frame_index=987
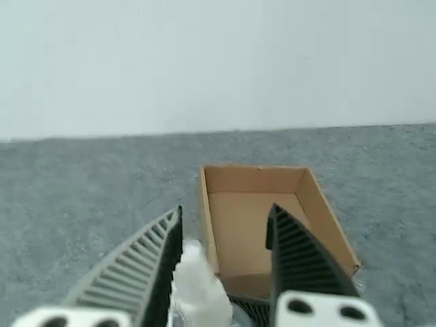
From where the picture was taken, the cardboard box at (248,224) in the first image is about 40.4 cm away.
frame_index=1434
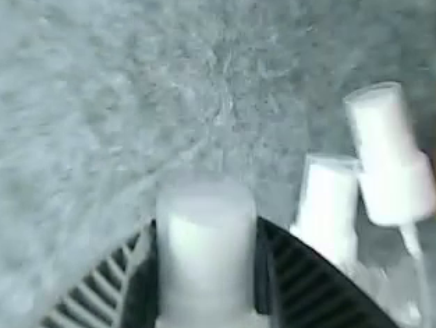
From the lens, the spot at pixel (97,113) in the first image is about 51.7 cm away.
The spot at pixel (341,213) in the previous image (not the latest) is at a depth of 41.2 cm.
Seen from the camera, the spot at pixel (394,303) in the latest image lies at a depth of 20.9 cm.
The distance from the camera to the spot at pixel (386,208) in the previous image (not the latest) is 41.6 cm.
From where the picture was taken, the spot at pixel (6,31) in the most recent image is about 20.5 cm away.
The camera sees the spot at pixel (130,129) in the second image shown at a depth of 20.7 cm.
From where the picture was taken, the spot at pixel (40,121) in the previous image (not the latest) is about 51.1 cm away.
